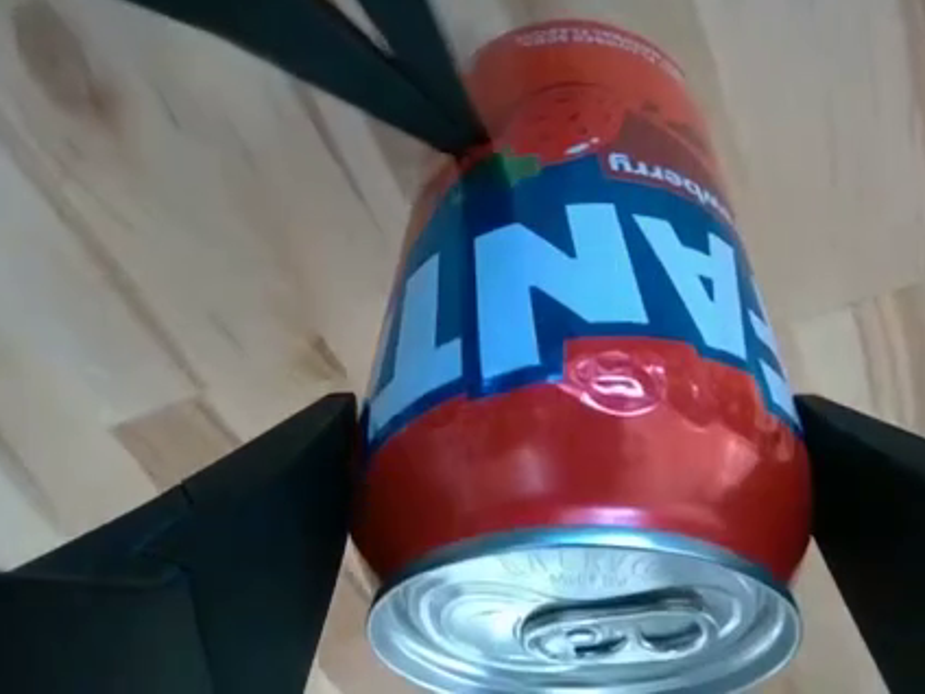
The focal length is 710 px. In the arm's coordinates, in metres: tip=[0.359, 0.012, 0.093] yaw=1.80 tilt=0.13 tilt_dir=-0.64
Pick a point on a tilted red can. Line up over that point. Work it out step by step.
Tilted red can: pixel (581, 479)
Where the gripper would land: (592, 423)
Gap right in the image ≈ -0.001 m
Gap up in the image ≈ 0.015 m, after correcting for the viewing angle (in raw pixels, the point is below the landing spot)
Image right, in the arm's axes = (cos(yaw), sin(yaw)) = (cos(1.80), sin(1.80)) = (-0.227, 0.974)
Image up, in the arm's axes = (-sin(yaw), cos(yaw)) = (-0.974, -0.227)
Move = gap right · image right + gap up · image up = -0.001 · (-0.227, 0.974) + 0.015 · (-0.974, -0.227) = (-0.014, -0.004) m
Goal = tip + move = (0.359, 0.012) + (-0.014, -0.004) = (0.345, 0.008) m
Length of the move = √((-0.014)² + (-0.004)²) = 0.015 m
Already lined up (within 0.02 m)? 0.015 < 0.02, so yes
